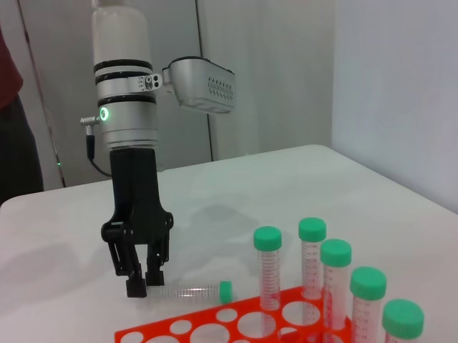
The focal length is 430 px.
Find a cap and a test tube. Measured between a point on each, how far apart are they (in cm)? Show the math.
Cap: pixel (368, 284), depth ≈ 26.0 cm
Test tube: pixel (403, 321), depth ≈ 23.1 cm
Offset across the image ≈ 1.6 cm
Depth offset = 26.0 − 23.1 = 2.9 cm
Distance = √(offset across the image² + depth offset²) = √(1.6² + 2.9²) = 3.3 cm
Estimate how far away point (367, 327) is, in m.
0.278
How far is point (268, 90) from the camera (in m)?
1.465
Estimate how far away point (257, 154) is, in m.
0.867
